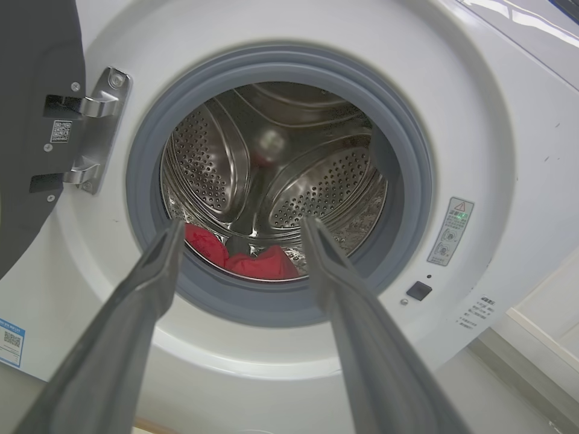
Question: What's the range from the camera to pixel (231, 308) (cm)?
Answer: Looks like 40.5 centimetres.

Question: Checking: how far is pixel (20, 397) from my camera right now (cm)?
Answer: Depth: 43.0 centimetres.

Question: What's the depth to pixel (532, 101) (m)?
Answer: I'd say 0.283 metres.

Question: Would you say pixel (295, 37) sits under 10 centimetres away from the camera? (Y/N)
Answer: N.

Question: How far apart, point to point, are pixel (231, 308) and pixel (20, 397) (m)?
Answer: My estimate is 0.402 metres.

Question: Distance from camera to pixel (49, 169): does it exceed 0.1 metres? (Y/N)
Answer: Y.

